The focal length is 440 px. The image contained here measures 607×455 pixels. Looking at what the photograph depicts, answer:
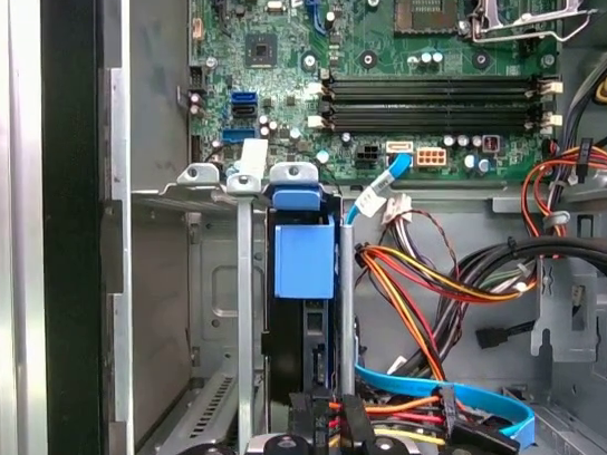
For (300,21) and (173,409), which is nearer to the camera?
(173,409)

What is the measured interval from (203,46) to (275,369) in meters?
0.23

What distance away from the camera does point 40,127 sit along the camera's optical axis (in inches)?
5.67

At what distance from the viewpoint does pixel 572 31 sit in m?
0.28

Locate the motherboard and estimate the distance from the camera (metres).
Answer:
(414, 48), 0.298 metres

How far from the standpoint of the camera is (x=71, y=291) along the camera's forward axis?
144mm

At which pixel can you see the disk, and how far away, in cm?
(302,260), 15.8 cm

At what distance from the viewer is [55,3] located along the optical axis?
0.471 feet

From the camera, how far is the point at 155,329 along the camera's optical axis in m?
0.24

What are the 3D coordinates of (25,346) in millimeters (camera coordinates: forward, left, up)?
(322, 208, -89)

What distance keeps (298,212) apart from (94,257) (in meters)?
0.07

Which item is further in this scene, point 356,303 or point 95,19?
point 356,303

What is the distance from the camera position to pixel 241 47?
11.81 inches

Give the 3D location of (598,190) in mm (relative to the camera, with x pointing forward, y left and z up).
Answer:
(243, -164, 21)

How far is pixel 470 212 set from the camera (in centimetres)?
30.6

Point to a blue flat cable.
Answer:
(479,398)

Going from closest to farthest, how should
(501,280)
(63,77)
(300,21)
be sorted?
(63,77)
(501,280)
(300,21)

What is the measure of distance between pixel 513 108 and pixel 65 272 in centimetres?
27.6

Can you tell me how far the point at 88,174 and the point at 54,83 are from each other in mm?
32

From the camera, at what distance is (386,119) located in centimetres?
29.2
